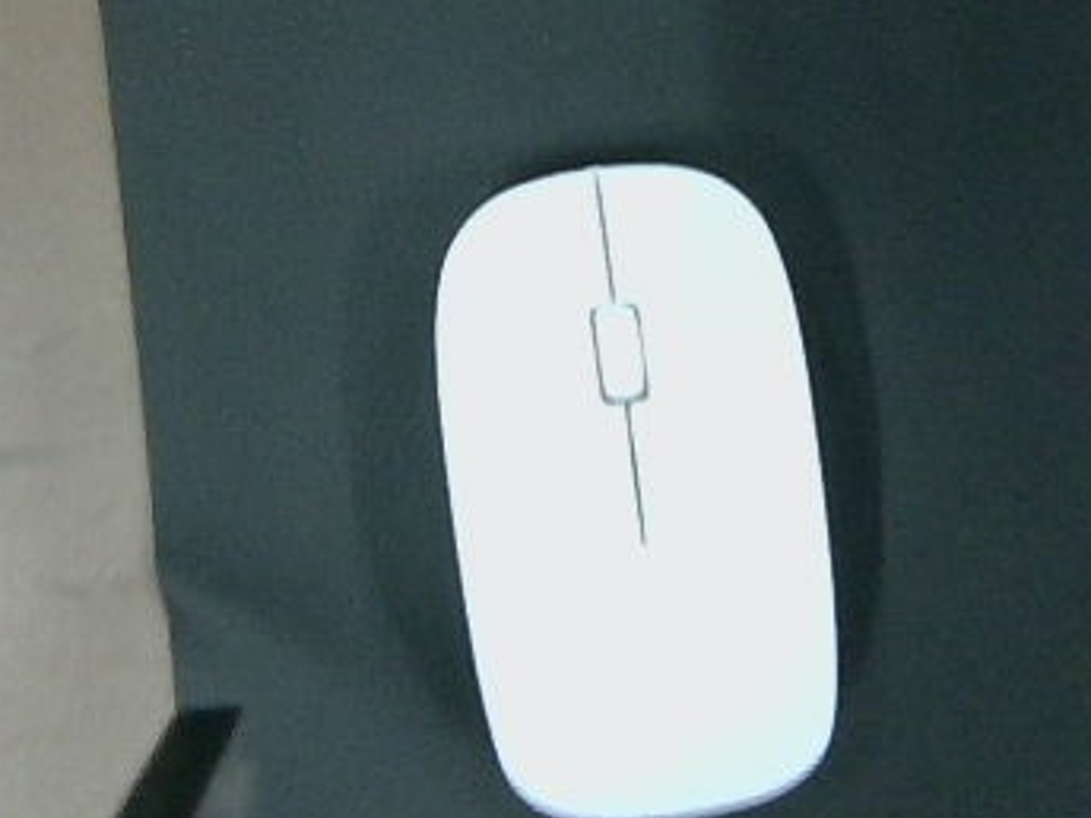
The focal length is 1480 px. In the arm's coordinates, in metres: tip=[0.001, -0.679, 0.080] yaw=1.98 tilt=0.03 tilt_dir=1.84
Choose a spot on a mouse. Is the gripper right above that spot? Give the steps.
Mouse: at (623, 369)
Spot straight below the gripper: (649, 523)
Gap right in the image ≈ -0.004 m
Gap up in the image ≈ 0.025 m
Image right, in the arm's axes = (cos(yaw), sin(yaw)) = (cos(1.98), sin(1.98)) = (-0.398, 0.917)
Image up, in the arm's axes = (-sin(yaw), cos(yaw)) = (-0.917, -0.398)
Move = gap right × image right + gap up × image up = -0.004 × (-0.398, 0.917) + 0.025 × (-0.917, -0.398) = (-0.021, -0.014) m
Target = tip + move = (0.001, -0.679) + (-0.021, -0.014) = (-0.020, -0.693) m
Distance to move = √((-0.021)² + (-0.014)²) = 0.025 m
Lined up (within 0.02 m)? 0.025 ≥ 0.02, so no
